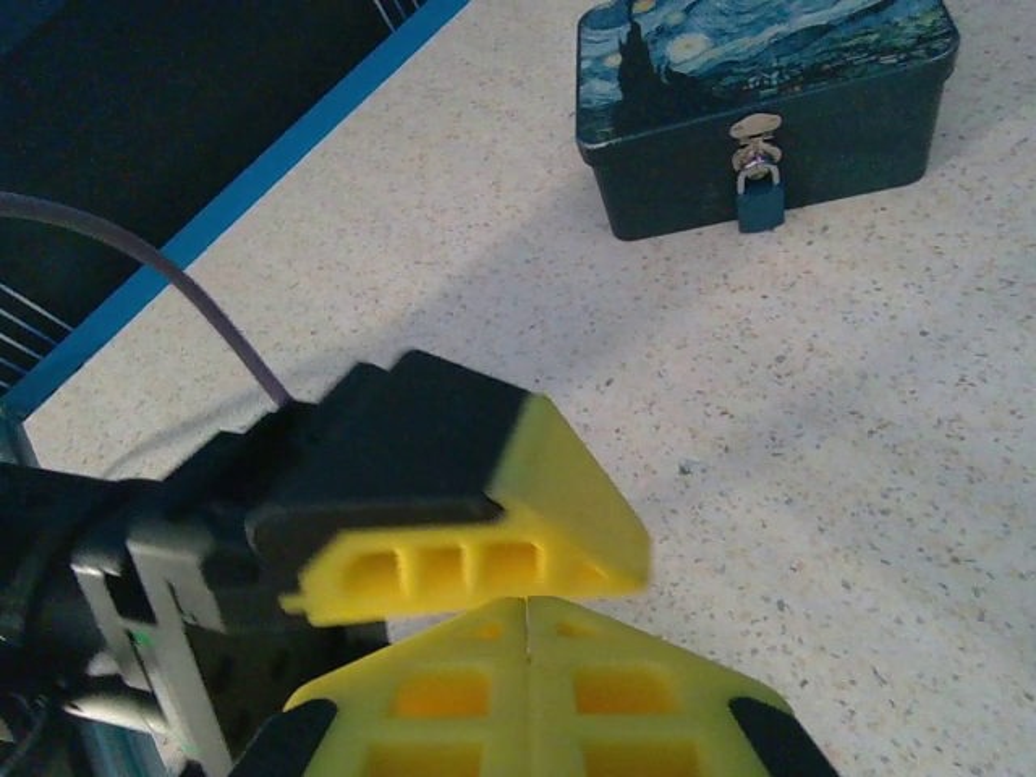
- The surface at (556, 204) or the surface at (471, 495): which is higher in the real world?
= surface at (471, 495)
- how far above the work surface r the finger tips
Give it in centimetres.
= 19.2
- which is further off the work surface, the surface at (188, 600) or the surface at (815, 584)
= surface at (188, 600)
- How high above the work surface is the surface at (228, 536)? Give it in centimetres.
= 20.9
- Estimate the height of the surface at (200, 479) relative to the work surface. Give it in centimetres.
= 20.8
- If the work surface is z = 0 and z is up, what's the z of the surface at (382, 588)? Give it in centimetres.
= 18.9
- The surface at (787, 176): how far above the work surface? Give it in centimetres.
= 2.7
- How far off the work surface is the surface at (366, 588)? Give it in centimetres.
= 19.0
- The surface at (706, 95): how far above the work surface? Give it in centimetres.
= 7.5
